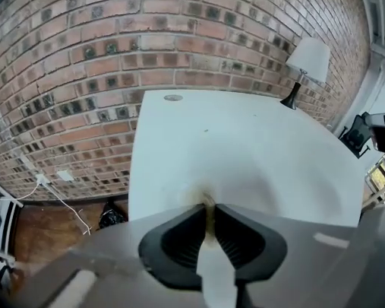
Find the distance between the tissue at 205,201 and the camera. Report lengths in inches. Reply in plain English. The tissue at 205,201 lies at roughly 4 inches from the camera.
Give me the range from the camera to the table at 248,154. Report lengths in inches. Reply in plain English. Along the camera's viewing axis, the table at 248,154 is 7 inches out.
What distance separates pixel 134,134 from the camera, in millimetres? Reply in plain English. The z-distance from the camera to pixel 134,134 is 493 millimetres.
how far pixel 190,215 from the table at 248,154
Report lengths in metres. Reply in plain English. The estimated distance from the table at 248,154 to pixel 190,215 is 0.15 metres.
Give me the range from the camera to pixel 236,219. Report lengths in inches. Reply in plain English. The estimated depth of pixel 236,219 from the camera is 3 inches.
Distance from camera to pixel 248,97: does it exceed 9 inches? yes
